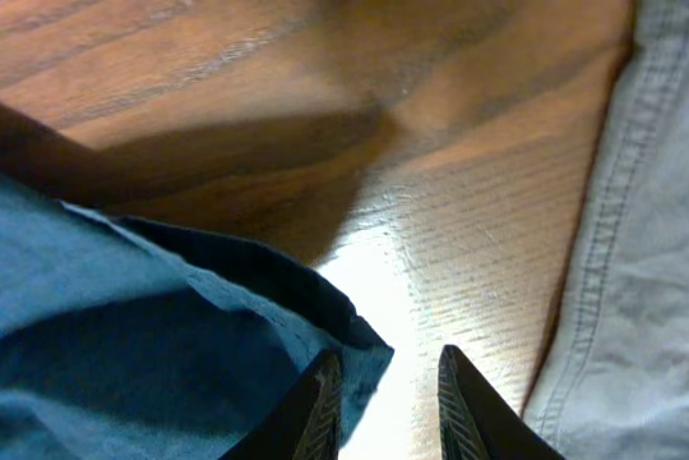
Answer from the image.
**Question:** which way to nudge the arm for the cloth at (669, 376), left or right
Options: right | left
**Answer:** right

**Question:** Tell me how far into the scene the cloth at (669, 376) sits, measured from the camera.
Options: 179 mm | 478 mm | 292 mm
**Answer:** 179 mm

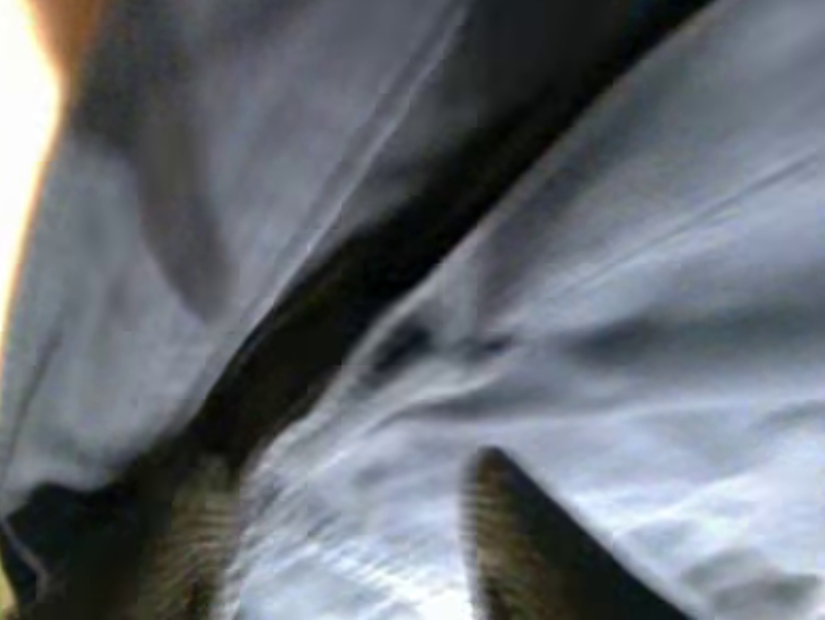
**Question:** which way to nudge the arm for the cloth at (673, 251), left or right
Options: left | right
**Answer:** right

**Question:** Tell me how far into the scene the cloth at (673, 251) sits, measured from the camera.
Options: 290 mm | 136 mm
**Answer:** 136 mm

